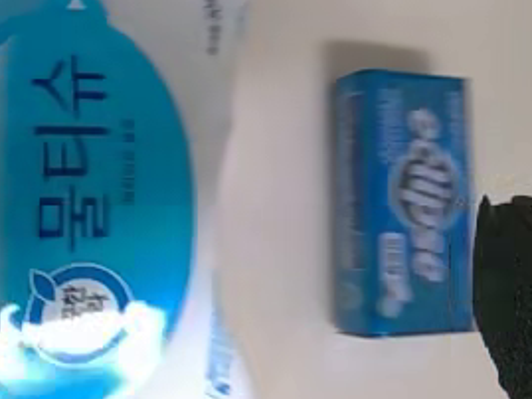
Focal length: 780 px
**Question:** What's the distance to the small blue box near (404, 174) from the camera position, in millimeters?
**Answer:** 227

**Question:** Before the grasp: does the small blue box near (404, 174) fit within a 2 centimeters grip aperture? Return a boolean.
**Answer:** false

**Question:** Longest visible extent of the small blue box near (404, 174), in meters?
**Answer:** 0.076

